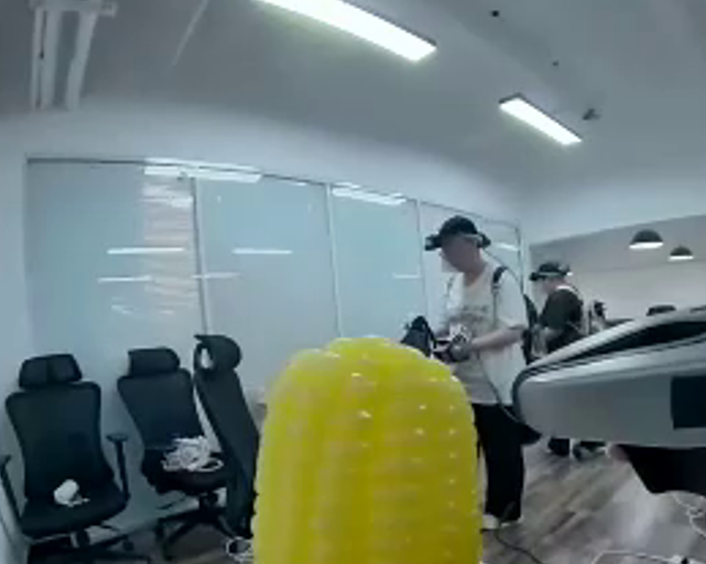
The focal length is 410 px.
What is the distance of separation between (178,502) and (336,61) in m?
3.213

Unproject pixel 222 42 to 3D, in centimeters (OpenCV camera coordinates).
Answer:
(-85.0, -164.0, 265.6)

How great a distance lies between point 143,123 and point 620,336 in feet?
9.035

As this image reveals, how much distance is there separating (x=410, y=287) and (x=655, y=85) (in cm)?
298.0

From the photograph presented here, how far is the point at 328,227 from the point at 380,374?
3.147 m

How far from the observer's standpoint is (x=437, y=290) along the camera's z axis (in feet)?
12.877

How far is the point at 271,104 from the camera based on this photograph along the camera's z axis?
298.9cm

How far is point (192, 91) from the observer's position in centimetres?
259.2

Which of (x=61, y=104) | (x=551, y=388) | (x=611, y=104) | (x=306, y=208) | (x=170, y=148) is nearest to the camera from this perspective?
(x=551, y=388)

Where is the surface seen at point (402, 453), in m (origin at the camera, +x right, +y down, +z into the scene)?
(0.009, 0.030, 0.068)

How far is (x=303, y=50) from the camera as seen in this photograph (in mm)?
2919

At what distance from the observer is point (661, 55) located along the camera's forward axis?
2938 millimetres

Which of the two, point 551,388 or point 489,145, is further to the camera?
point 489,145

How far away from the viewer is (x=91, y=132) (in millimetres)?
2130

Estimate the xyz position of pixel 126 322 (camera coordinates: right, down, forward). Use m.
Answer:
(-1.255, 0.183, 2.128)

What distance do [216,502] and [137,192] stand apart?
1.838m

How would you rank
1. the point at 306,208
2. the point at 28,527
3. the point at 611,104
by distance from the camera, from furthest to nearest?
1. the point at 611,104
2. the point at 306,208
3. the point at 28,527

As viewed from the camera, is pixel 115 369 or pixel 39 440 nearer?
pixel 39 440

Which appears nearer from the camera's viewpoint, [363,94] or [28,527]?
[28,527]

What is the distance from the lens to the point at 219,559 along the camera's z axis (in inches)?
62.73

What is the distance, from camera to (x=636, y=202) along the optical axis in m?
3.641

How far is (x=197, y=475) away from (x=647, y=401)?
6.940 ft

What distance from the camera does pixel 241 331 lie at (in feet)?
8.477
